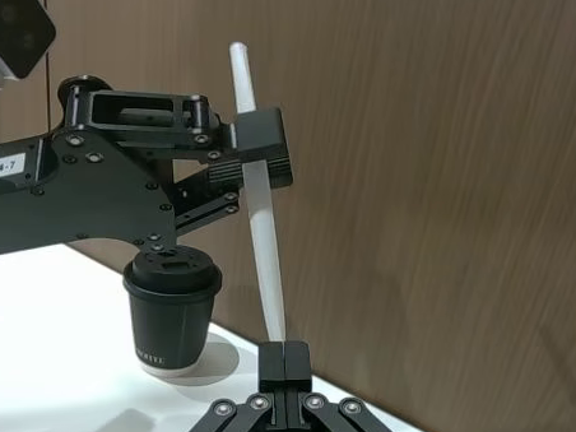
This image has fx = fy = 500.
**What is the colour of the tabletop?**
The tabletop is white.

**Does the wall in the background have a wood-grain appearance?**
Yes, the wall in the background has a wood-grain appearance.

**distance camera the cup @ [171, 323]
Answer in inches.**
About 16.5 inches.

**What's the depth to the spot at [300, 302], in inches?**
That's 19.0 inches.

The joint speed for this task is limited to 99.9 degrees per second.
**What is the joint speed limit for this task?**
The joint speed limit is 99.9 degrees per second.

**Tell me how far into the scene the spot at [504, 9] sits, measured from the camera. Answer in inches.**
Close to 13.4 inches.

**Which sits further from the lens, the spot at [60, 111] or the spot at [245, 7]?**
It would be the spot at [60, 111].

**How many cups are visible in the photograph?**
One cup

